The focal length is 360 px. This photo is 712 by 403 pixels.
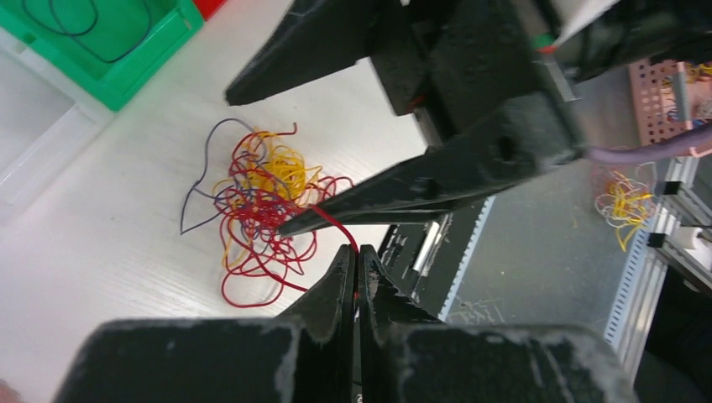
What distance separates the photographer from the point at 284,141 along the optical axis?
0.41 meters

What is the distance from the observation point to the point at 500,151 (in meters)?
0.10

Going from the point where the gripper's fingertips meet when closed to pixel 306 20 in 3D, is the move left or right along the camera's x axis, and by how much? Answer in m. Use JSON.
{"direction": "left", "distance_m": 0.021}

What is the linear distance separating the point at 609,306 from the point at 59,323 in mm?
790

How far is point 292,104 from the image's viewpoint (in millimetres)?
411

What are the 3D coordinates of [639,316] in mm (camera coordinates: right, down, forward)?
(527, 217, 680)

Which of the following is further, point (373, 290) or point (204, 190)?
point (204, 190)

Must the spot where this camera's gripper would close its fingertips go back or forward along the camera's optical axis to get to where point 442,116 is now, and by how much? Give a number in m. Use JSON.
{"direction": "forward", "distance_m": 0.026}

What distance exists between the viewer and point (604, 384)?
0.03 metres

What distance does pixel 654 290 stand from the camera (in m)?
0.70

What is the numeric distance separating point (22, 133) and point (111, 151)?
6.6 centimetres

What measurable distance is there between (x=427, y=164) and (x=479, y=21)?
0.05 meters

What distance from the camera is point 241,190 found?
1.263 feet

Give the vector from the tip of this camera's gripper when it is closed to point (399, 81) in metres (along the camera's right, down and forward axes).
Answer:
(0.020, -0.078, 0.026)

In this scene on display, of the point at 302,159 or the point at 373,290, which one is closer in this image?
the point at 373,290

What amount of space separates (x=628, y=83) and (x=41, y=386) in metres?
0.94

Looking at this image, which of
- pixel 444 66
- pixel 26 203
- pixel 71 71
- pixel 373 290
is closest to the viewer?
pixel 373 290

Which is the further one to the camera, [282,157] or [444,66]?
[282,157]

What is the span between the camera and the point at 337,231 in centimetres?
43.5

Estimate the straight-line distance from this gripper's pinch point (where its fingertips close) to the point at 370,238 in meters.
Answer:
0.30

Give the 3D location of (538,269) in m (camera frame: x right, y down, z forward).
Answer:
(0.279, 0.106, 0.570)

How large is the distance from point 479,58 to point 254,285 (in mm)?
347

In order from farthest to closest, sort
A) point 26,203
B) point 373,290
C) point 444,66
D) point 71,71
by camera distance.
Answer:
point 26,203, point 71,71, point 444,66, point 373,290

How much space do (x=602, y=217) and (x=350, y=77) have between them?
1.672ft

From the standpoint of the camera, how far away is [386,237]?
18.15 inches

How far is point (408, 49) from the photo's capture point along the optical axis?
15.8cm

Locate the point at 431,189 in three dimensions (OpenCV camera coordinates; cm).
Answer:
(2.5, -0.5, 12.7)
